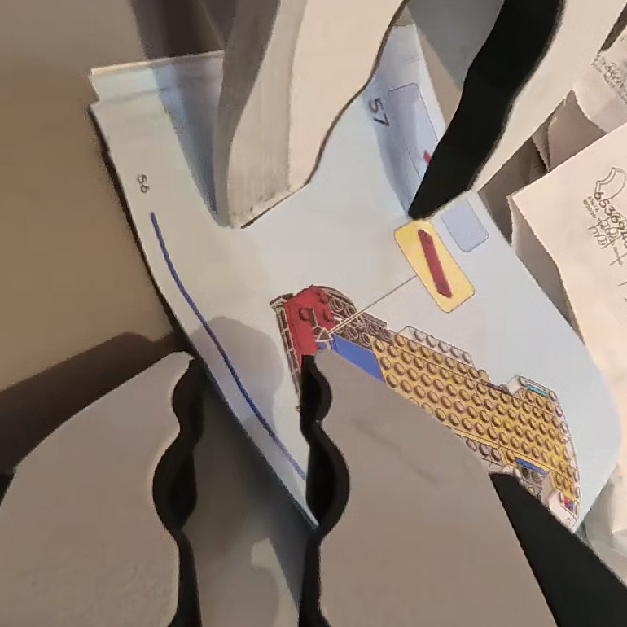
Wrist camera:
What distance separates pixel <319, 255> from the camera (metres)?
0.176m

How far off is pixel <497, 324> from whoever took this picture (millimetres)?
211mm

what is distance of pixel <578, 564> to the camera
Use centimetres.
7.9cm

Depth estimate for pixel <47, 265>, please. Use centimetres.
12.6cm

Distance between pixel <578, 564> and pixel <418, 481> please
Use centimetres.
2.3cm

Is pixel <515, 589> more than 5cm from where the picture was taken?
yep

